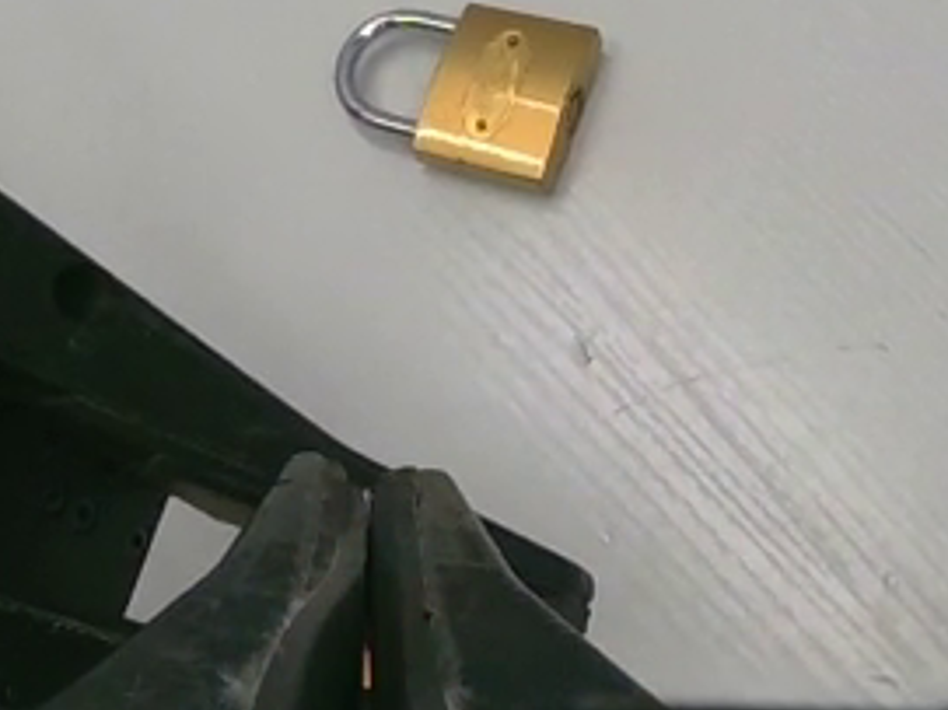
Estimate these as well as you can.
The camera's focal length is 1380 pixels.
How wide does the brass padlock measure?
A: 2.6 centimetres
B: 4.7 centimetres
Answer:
B
